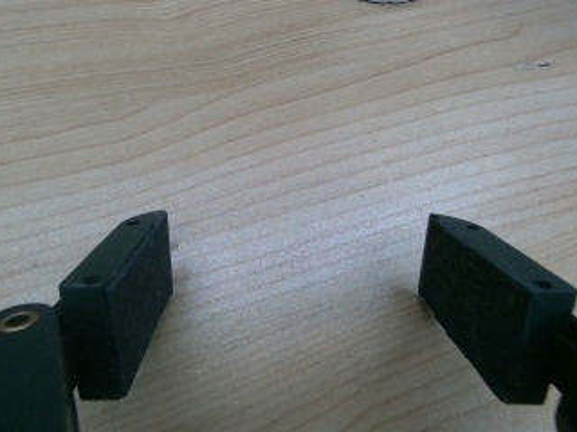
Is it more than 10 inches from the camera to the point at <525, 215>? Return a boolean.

False

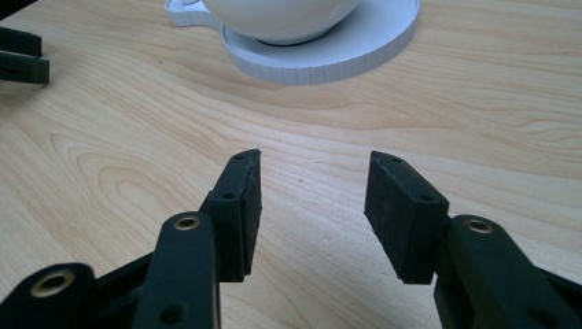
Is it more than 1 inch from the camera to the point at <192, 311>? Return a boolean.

True

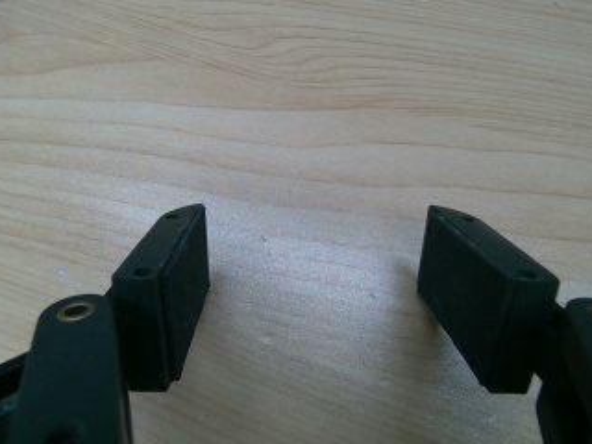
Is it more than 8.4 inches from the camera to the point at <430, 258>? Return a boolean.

False

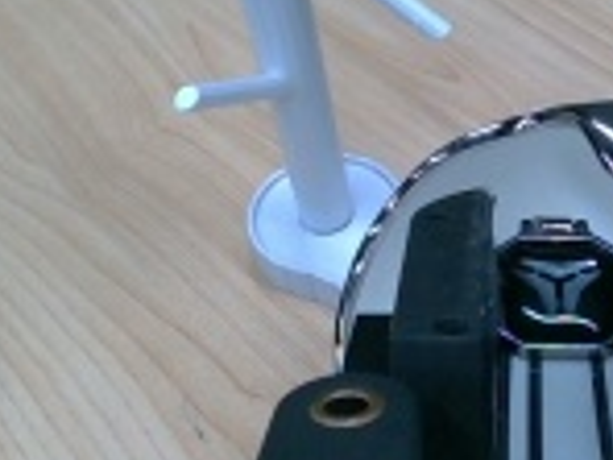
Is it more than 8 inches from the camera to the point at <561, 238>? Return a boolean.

False

